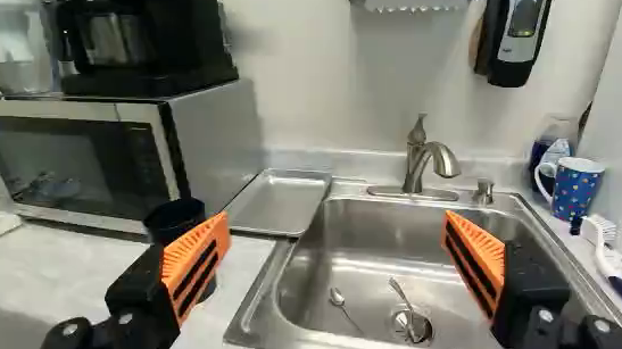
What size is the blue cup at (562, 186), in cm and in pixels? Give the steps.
Actual size ≈ 13.7 cm
Endpoints: (552, 210), (576, 158)
Size in the image = √((576 − 552)² + (210 − 158)²) = 57 px
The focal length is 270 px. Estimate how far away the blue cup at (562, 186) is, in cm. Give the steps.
Depth = focal length × actual size / size in the image = 270 × 13.7 / 57 = 64.9 cm
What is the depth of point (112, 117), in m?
0.471
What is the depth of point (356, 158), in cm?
85.3
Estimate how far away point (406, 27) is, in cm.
71.9
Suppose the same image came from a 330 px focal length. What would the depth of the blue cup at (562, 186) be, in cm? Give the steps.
Depth = focal length × actual size / size in the image = 330 × 13.7 / 57 = 79.3 cm
